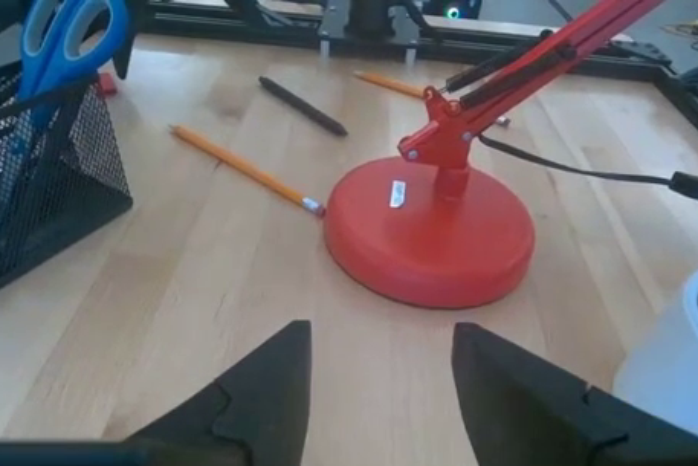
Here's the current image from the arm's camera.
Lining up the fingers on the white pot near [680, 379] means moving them 146 millimetres to the right and 66 millimetres down.
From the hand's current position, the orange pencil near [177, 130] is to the left.
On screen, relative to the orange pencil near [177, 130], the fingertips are lower.
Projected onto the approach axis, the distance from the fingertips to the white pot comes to 98 millimetres.
